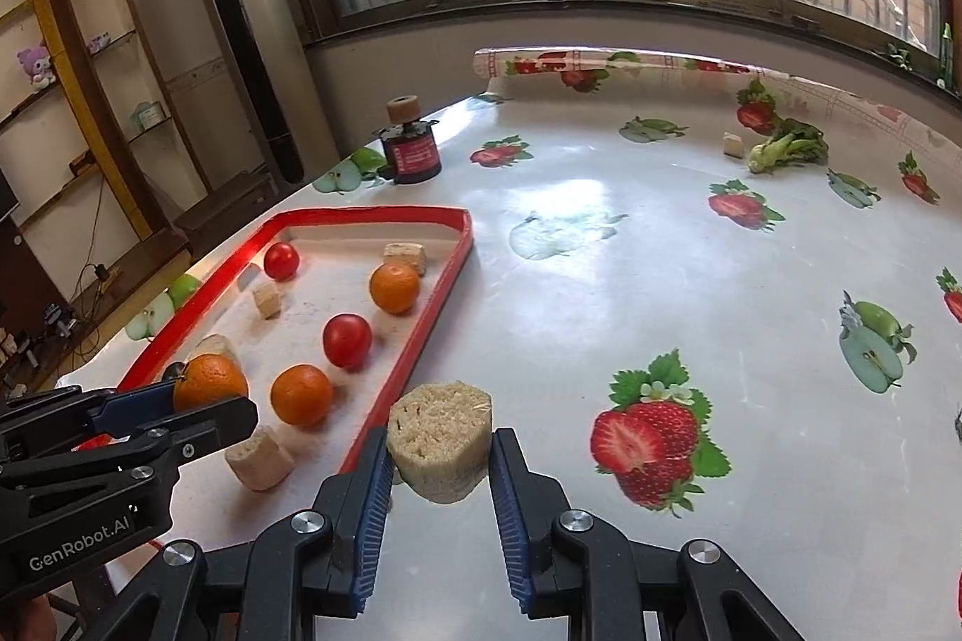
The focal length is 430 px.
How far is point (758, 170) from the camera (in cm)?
33.7
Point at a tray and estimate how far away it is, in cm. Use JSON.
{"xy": [426, 322], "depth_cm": 25.9}
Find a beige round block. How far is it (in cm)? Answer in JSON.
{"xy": [441, 450], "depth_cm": 10.6}
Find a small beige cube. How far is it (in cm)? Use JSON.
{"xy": [732, 145], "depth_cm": 36.4}
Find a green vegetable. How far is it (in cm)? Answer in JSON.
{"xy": [786, 146], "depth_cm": 33.0}
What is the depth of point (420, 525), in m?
0.190
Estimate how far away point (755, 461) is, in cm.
16.6
